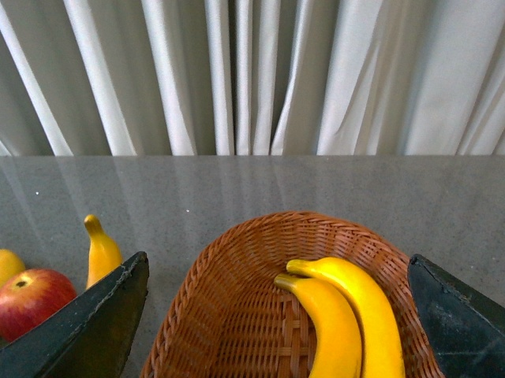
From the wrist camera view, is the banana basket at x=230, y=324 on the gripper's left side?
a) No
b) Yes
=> b
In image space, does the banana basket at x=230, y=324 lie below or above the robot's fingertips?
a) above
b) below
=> b
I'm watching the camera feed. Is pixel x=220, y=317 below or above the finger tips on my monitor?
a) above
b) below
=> b
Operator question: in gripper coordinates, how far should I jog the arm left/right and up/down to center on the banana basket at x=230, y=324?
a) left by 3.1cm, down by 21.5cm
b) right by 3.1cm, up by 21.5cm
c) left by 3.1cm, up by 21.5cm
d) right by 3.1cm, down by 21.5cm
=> a
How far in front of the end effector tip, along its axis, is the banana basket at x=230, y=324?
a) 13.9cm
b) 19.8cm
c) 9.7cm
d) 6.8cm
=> a
